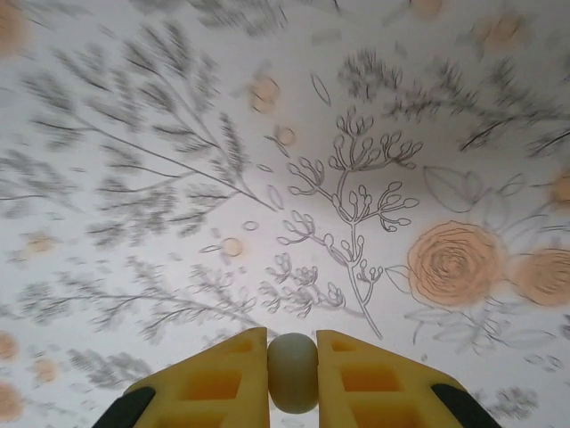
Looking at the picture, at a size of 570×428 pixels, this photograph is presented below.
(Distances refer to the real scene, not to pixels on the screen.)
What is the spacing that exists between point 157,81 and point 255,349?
11.7 centimetres

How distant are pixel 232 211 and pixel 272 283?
38 mm

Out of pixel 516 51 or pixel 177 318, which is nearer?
pixel 516 51

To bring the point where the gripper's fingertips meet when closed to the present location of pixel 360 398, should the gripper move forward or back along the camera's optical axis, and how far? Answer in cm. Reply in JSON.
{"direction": "back", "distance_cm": 3.4}

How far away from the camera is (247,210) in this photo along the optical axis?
153 millimetres

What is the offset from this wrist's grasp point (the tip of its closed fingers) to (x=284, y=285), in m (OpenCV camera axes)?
(-0.003, -0.003, 0.066)

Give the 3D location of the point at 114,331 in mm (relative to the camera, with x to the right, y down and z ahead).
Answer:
(-89, 60, 176)

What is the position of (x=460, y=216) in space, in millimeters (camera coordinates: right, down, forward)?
(72, 1, 143)

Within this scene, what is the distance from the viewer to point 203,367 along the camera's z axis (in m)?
0.071

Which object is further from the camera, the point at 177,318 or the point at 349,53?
the point at 177,318

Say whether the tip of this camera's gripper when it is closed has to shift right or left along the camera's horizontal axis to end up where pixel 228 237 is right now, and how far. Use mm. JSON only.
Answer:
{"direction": "left", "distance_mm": 28}

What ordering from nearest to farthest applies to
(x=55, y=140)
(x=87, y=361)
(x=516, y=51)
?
(x=516, y=51), (x=55, y=140), (x=87, y=361)

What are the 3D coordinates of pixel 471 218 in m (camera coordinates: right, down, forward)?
(0.076, 0.002, 0.143)

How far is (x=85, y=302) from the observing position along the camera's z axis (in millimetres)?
174

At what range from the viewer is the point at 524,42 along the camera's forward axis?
0.410ft

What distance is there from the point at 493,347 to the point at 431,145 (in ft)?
0.316

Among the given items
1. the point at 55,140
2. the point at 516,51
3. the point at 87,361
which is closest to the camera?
the point at 516,51

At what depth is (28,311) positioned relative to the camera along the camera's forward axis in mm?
179

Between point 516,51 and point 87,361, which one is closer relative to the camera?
point 516,51

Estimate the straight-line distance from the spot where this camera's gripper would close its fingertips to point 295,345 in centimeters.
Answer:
0.9

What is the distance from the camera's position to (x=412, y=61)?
131 mm

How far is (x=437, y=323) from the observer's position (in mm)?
156

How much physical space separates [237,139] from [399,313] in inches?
4.13

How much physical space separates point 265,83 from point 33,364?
19.3 centimetres

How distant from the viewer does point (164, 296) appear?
0.168 meters

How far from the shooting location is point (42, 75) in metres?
0.148

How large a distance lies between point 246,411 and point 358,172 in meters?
0.106
